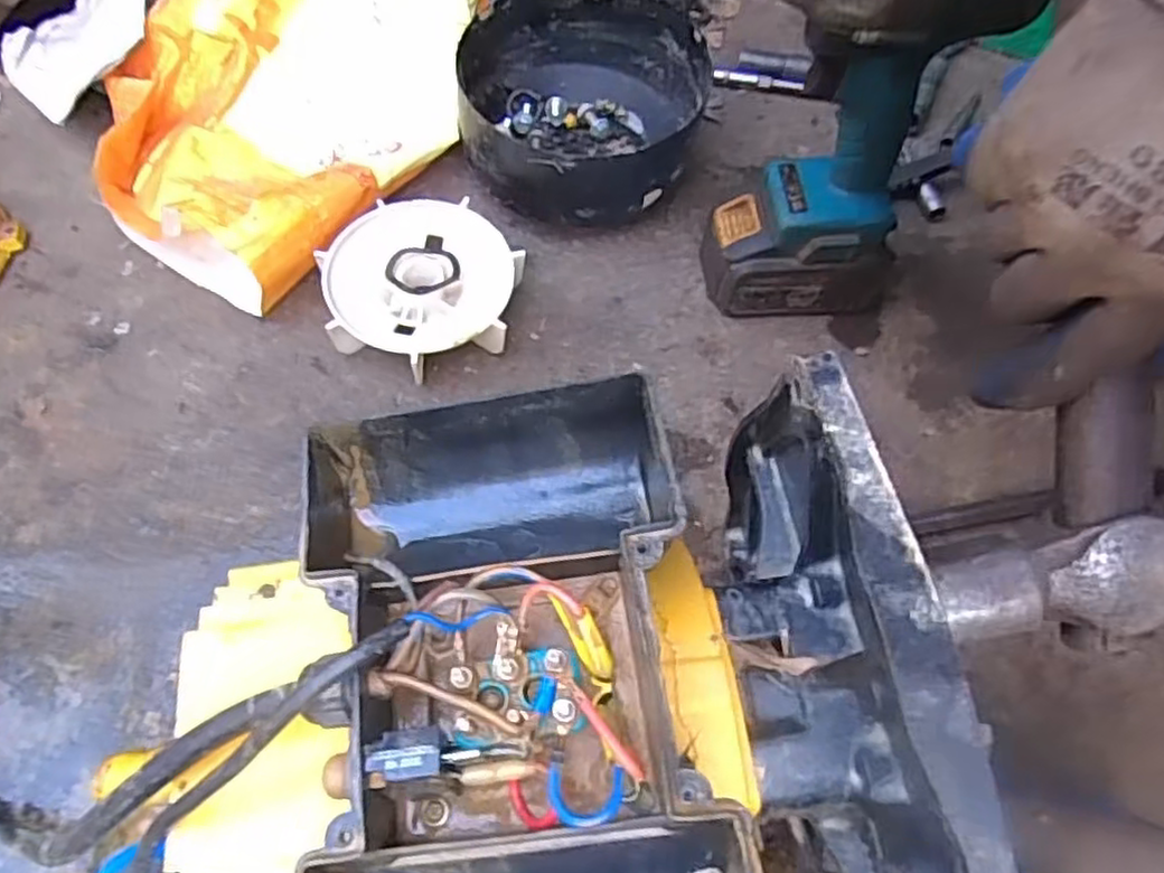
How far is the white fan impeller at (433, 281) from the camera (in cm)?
52.0
